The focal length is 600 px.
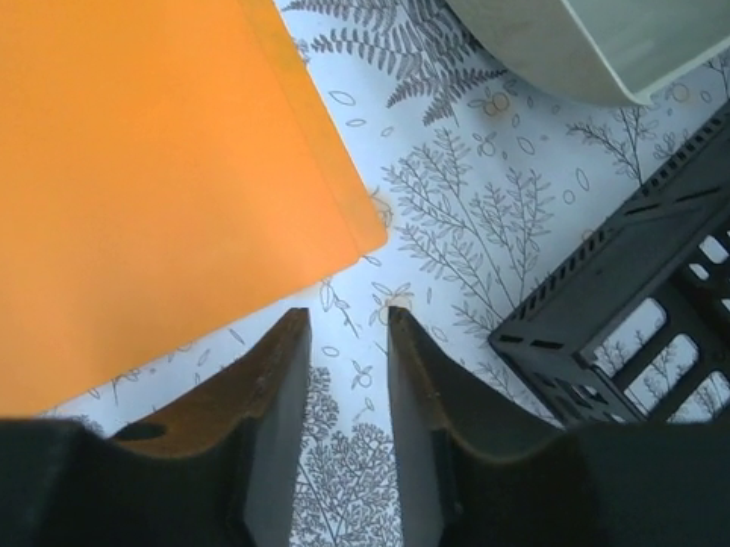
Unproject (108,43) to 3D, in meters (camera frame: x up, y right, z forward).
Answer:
(0.103, -0.115, 0.257)

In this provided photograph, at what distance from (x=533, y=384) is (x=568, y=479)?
0.239 metres

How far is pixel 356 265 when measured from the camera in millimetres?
270

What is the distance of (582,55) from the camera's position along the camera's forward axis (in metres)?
0.197

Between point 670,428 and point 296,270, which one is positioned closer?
point 670,428

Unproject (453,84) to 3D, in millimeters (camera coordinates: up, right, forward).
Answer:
(90, 42, 280)

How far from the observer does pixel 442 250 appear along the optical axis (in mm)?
276

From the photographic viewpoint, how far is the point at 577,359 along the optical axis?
191 millimetres

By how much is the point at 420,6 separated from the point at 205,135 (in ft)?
0.394

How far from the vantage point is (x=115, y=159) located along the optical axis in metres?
0.256

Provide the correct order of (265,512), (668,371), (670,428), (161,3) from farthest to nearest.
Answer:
(668,371), (161,3), (265,512), (670,428)

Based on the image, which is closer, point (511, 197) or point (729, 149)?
point (729, 149)

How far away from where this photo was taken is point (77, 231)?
252 millimetres

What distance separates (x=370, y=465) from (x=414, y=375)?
18.2 cm

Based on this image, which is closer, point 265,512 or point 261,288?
point 265,512

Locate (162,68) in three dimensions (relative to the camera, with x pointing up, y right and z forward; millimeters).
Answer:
(92, -91, 261)

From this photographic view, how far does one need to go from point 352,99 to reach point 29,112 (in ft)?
0.467

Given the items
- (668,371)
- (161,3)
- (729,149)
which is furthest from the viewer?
(668,371)

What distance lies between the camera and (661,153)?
0.956ft

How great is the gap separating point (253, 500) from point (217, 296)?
20.1 centimetres

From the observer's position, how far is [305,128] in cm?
27.0

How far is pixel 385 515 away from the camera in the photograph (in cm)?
26.6

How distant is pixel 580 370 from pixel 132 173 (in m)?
0.198
